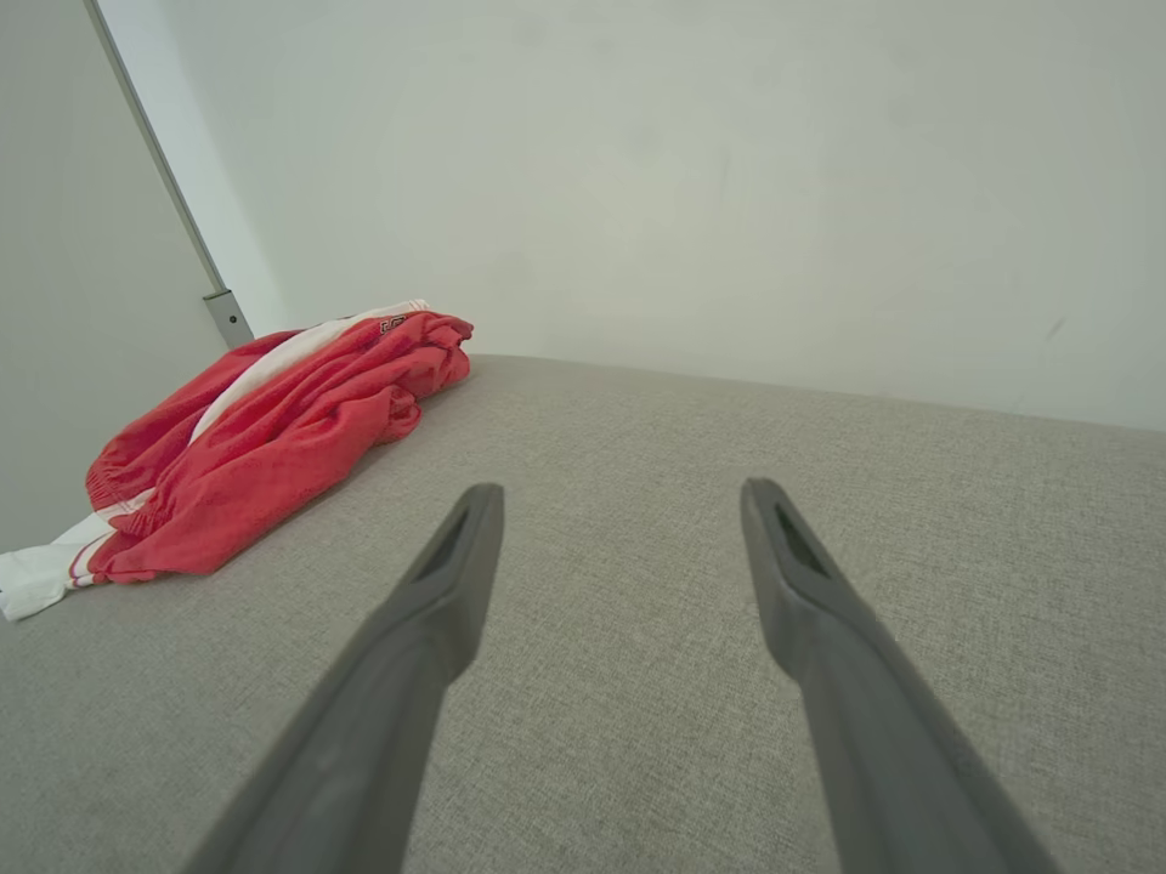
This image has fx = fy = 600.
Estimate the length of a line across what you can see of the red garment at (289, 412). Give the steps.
Physical size ~ 27.1 cm
Opposite edges: (101, 545), (432, 313)
Size in pixels = sqrt((432 - 101)**2 + (545 - 313)**2) = 404 px
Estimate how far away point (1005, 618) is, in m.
0.20
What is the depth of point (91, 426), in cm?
86.8
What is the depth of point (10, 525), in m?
0.81
